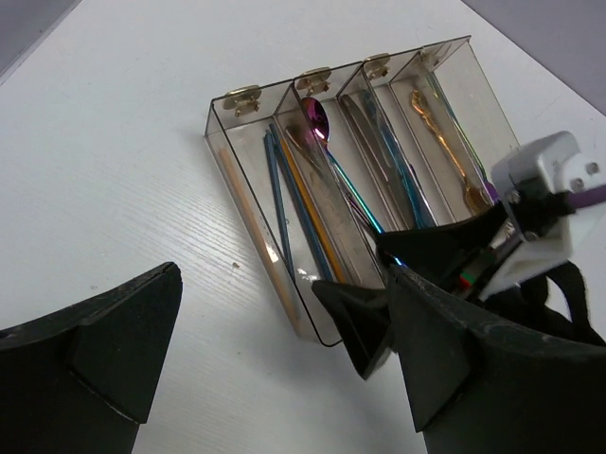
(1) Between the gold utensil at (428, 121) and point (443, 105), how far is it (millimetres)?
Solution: Approximately 37 millimetres.
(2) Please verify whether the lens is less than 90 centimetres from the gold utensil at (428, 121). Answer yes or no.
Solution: Yes.
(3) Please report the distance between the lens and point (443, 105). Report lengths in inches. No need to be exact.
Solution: Approximately 19 inches.
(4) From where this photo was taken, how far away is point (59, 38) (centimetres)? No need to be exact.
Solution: Approximately 34 centimetres.
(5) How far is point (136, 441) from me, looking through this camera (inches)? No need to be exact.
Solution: Approximately 4 inches.
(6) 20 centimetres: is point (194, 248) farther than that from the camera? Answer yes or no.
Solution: Yes.
